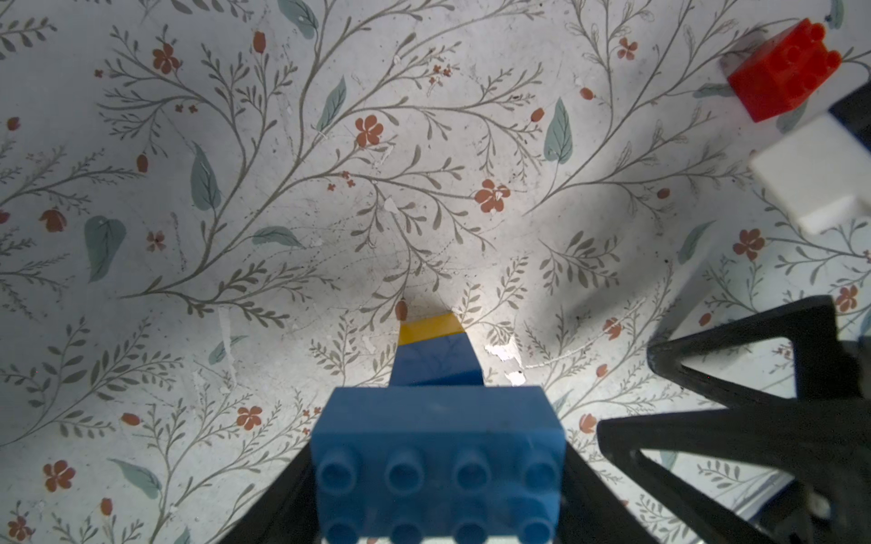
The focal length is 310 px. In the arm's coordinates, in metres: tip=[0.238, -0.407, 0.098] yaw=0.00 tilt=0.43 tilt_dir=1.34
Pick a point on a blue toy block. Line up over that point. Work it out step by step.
Blue toy block: at (438, 452)
Spot straight below the gripper: (435, 444)
Offset right in the picture ≈ -0.002 m
Offset up in the picture ≈ 0.013 m (measured in the arm's xy plane; from this camera angle, the point appears below the landing spot)
Picture right, in the arm's axes = (cos(yaw), sin(yaw)) = (cos(0.00), sin(0.00)) = (1.000, 0.000)
Picture up, in the arm's axes = (-sin(yaw), cos(yaw)) = (0.000, 1.000)
Move = offset right * picture right + offset up * picture up = -0.002 * (1.000, 0.000) + 0.013 * (0.000, 1.000) = (-0.002, 0.013) m
Target = tip + move = (0.238, -0.407) + (-0.002, 0.013) = (0.236, -0.394) m
Distance to move = sqrt((-0.002)^2 + 0.013^2) = 0.013 m
Already lined up (within 0.02 m)? 0.013 < 0.02, so yes
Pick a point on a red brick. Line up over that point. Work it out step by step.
Red brick: at (786, 71)
Spot straight below the gripper: (435, 444)
Offset right in the picture ≈ 0.195 m
Offset up in the picture ≈ 0.145 m
Picture right, in the arm's axes = (cos(yaw), sin(yaw)) = (cos(0.00), sin(0.00)) = (1.000, 0.000)
Picture up, in the arm's axes = (-sin(yaw), cos(yaw)) = (0.000, 1.000)
Move = offset right * picture right + offset up * picture up = 0.195 * (1.000, 0.000) + 0.145 * (0.000, 1.000) = (0.195, 0.145) m
Target = tip + move = (0.238, -0.407) + (0.195, 0.145) = (0.433, -0.262) m
Distance to move = sqrt(0.195^2 + 0.145^2) = 0.243 m
Already lined up (within 0.02 m)? 0.243 >= 0.02, so no
